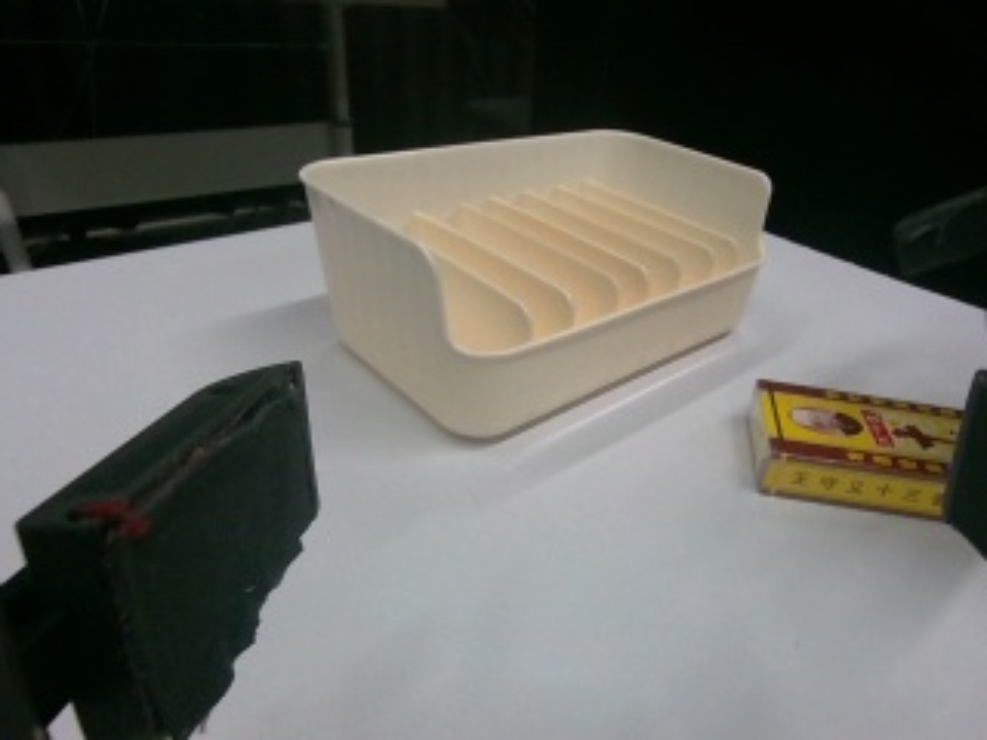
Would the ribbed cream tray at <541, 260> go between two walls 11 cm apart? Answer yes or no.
no
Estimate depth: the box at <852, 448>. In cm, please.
about 28.2 cm
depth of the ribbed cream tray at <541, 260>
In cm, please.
about 33.9 cm
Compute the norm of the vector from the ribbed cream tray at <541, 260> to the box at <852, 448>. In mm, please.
about 170 mm
